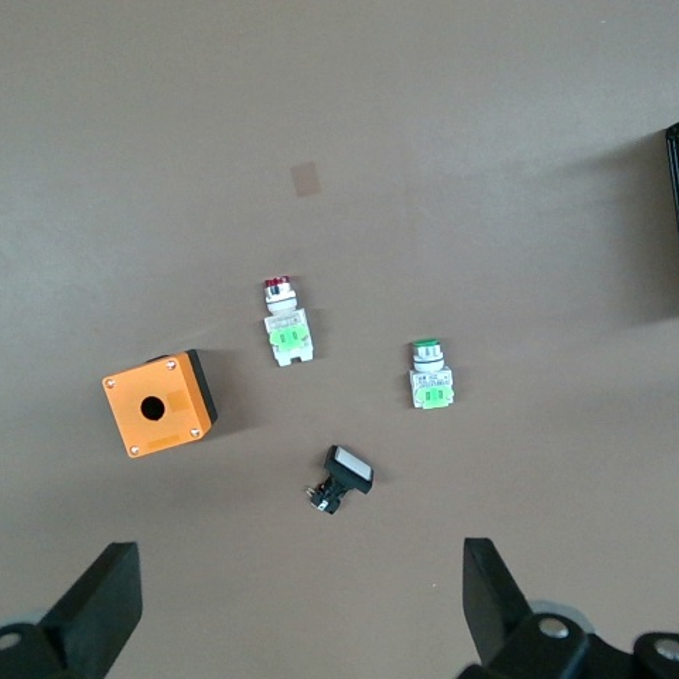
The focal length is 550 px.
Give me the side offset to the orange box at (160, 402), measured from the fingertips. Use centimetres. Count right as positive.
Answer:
-15.2
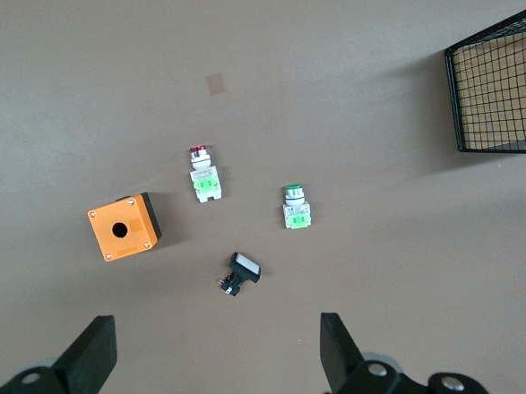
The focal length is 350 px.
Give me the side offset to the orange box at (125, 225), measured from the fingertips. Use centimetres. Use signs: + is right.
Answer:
-15.3
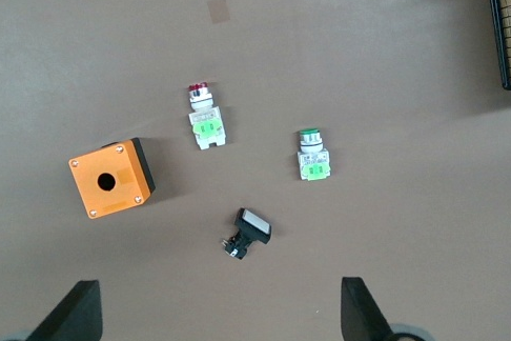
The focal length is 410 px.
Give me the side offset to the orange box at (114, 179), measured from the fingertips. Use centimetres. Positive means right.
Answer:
-15.4
